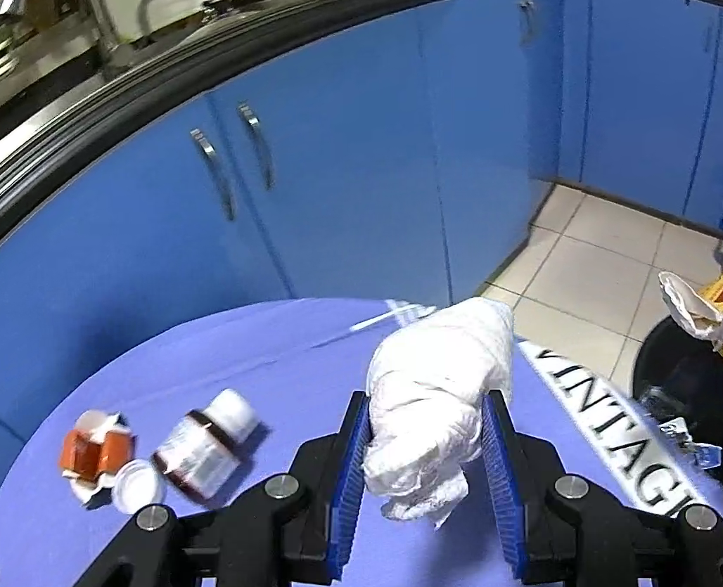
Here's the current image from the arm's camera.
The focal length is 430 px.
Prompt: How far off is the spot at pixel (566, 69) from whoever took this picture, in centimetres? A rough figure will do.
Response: That's 107 centimetres.

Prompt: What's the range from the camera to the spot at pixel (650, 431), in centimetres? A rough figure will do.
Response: 20 centimetres.

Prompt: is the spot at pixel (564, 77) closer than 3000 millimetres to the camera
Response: yep

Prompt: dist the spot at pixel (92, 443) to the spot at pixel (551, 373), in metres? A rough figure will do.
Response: Roughly 0.32 metres.

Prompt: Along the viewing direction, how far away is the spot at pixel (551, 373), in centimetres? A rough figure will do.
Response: Close to 25 centimetres.

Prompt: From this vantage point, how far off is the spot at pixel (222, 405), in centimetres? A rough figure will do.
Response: Around 25 centimetres.

